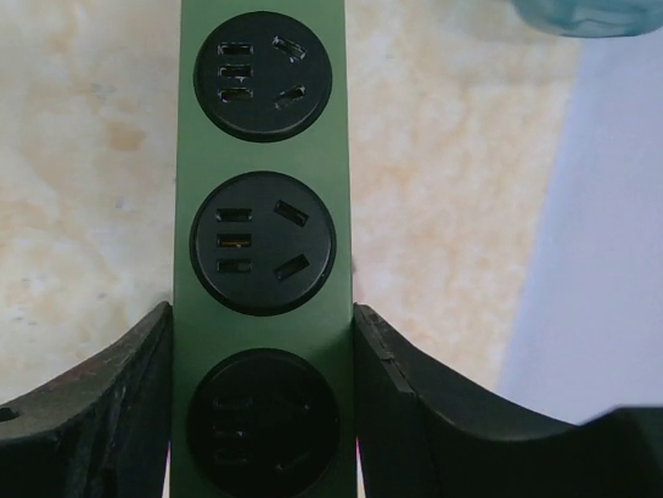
Question: Suppose you tipped the photo onto its side so its top edge faced right. Which of the plug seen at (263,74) or the green power strip would sit nearer the left edge? Format: JSON
Answer: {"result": "the green power strip"}

Question: If the items were listed from top to bottom as they appear in the image, would the plug come after the green power strip? Format: JSON
Answer: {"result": "no"}

